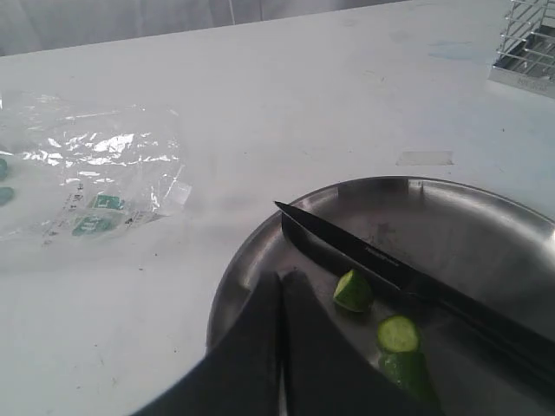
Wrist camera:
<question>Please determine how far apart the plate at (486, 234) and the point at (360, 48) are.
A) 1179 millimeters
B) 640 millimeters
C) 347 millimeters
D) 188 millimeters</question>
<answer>C)</answer>
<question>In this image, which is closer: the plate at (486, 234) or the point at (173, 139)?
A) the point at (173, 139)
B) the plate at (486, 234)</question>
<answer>B)</answer>
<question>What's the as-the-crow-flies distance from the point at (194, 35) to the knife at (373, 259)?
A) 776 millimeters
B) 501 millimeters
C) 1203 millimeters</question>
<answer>B)</answer>
